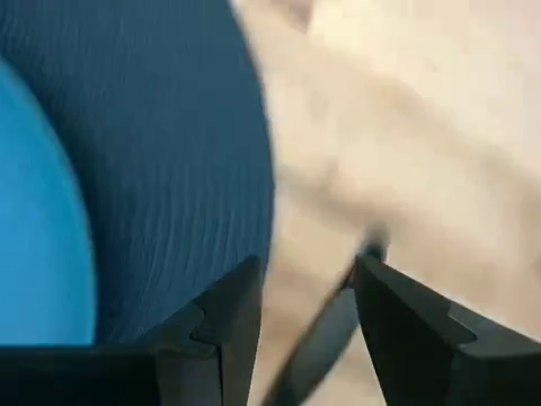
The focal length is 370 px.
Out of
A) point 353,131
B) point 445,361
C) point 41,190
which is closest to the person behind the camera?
point 445,361

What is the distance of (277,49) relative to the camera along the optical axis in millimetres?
168

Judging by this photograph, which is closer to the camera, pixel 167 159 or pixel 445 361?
pixel 445 361

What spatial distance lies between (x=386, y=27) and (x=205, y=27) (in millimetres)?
85

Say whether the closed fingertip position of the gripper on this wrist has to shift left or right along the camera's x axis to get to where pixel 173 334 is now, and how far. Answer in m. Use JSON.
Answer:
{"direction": "left", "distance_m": 0.027}

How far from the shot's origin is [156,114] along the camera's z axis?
6.31 inches

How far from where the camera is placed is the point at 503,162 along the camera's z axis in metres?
0.183

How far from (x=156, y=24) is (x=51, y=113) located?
0.194ft

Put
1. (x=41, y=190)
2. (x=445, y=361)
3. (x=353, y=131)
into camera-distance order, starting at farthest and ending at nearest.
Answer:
1. (x=353, y=131)
2. (x=41, y=190)
3. (x=445, y=361)

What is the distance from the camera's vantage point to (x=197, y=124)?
16.3cm

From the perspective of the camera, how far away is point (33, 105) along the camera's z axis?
5.59 inches

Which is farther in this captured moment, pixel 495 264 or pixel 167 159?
pixel 495 264

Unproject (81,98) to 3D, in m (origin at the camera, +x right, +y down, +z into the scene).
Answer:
(-0.081, -0.045, 0.156)

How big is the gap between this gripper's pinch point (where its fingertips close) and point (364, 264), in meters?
0.019

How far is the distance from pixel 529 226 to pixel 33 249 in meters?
0.235

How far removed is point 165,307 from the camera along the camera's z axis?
163 millimetres

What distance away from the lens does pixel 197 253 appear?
0.164 m

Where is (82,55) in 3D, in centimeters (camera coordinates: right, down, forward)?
(-8.0, -6.3, 15.6)

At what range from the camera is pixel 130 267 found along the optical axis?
16.0 centimetres

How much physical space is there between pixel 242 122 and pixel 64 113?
7.6 cm

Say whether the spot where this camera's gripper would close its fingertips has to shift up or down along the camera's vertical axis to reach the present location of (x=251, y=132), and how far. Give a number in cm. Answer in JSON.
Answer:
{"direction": "up", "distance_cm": 5.1}

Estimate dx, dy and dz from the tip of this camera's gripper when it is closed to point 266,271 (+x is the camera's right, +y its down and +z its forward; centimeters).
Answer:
(-1.3, 1.2, 5.9)

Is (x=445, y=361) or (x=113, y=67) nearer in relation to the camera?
(x=445, y=361)

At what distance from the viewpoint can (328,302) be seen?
17.3 cm

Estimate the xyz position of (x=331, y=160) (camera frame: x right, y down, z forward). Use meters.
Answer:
(0.029, -0.020, 0.172)

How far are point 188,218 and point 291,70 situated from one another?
0.082 m

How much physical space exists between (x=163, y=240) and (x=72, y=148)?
0.056 metres
